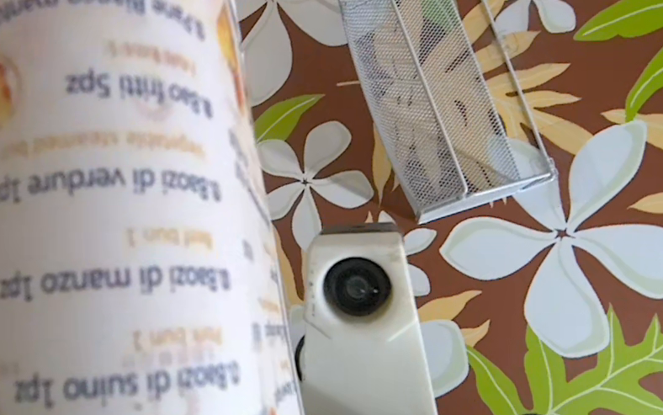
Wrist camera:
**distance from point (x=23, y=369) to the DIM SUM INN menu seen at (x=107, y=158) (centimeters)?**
about 2.8cm

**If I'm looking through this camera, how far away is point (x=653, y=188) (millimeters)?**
about 705mm

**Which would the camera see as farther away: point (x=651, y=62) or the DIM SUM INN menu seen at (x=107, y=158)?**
point (x=651, y=62)

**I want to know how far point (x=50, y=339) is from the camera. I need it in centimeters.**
about 6.5cm

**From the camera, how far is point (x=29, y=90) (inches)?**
about 2.8in

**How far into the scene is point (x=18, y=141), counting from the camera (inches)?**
about 2.8in

